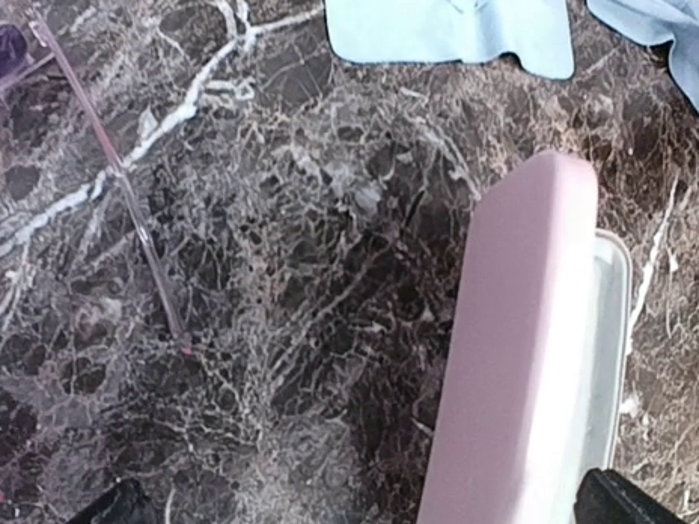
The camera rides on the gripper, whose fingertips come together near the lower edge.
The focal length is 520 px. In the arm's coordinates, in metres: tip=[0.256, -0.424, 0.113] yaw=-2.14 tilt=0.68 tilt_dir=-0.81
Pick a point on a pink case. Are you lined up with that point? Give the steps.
Pink case: pixel (515, 359)
Going straight down, the gripper lands at: (320, 440)
Offset right in the image ~ 0.042 m
Offset up in the image ~ 0.029 m
Image right, in the arm's axes = (cos(yaw), sin(yaw)) = (cos(-2.14), sin(-2.14)) = (-0.539, -0.842)
Image up, in the arm's axes = (-sin(yaw), cos(yaw)) = (0.842, -0.539)
Move = offset right * image right + offset up * image up = 0.042 * (-0.539, -0.842) + 0.029 * (0.842, -0.539) = (0.002, -0.051) m
New position = tip + move = (0.256, -0.424) + (0.002, -0.051) = (0.258, -0.475) m
Length of the move = sqrt(0.002**2 + (-0.051)**2) = 0.051 m
Lined up (within 0.02 m)? 0.051 >= 0.02, so no
